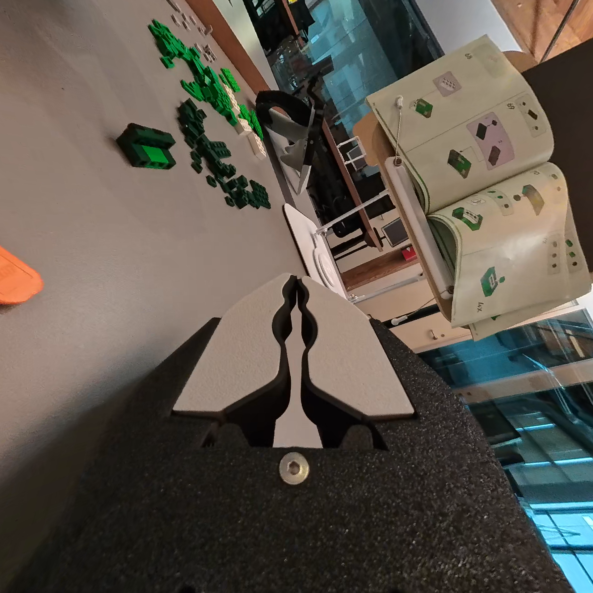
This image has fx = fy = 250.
> Judging by depth only, is pixel (331, 169) nearer to the viewer than pixel (413, 349)? True or false?
true
> Depth reading at pixel (253, 20)? A rough figure will do. Reply in plain English.
Roughly 2.6 m from the viewpoint.
> Pixel (1, 590) nearer to the lens than pixel (455, 8)? True or false?
true
> Pixel (253, 20) from pixel (1, 590), distance? A rough figure will do. Reply in plain English.
They're about 3.9 m apart.
> Roughly how far is pixel (413, 349) from pixel (521, 39) in the actual scene? A rough figure will do. Reply in plain English.
Just about 3.9 m.
